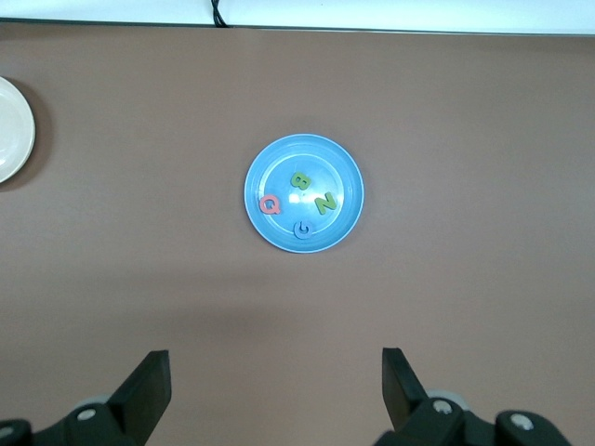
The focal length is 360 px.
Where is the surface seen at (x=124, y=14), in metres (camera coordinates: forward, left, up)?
(0.609, 0.300, 0.360)

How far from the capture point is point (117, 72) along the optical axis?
0.618 metres

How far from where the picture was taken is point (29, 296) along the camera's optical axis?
1.996 ft

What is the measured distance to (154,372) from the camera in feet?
0.434

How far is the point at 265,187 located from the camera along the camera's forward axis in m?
0.612

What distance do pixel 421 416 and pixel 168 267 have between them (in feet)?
1.886

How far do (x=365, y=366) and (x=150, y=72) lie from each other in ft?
2.063

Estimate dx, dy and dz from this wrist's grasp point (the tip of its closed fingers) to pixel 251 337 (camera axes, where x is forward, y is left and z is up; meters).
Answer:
(0.448, 0.071, -0.133)

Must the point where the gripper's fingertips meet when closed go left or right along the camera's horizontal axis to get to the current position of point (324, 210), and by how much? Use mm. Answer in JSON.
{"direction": "right", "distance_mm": 54}

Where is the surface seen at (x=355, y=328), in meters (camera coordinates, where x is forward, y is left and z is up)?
(0.615, -0.096, -0.178)

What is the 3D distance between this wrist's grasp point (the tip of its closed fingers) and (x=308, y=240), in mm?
442

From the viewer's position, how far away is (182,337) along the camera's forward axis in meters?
0.610

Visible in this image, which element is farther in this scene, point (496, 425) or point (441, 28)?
point (441, 28)

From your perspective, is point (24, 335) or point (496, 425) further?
point (24, 335)

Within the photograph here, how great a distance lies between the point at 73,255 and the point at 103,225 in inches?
2.87

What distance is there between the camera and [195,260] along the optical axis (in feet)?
2.016

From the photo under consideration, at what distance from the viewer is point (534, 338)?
2.037 feet

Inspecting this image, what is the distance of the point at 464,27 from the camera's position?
2.041 ft

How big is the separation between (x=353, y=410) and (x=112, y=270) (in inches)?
18.79

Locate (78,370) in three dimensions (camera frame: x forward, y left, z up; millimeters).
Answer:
(607, 377, -249)

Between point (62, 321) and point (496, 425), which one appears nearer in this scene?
point (496, 425)

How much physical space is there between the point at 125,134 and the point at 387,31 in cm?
49.1

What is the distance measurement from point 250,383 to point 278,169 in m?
0.367

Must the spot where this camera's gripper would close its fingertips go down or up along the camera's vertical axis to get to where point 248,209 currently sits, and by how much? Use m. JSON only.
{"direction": "up", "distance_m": 0.084}

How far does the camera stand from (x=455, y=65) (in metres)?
0.629
